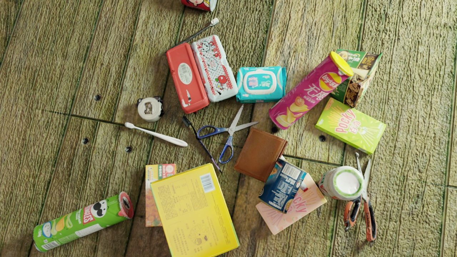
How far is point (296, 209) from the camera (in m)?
0.801
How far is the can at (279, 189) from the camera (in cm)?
76.7
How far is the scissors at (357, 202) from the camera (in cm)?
77.5
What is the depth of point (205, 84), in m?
0.851
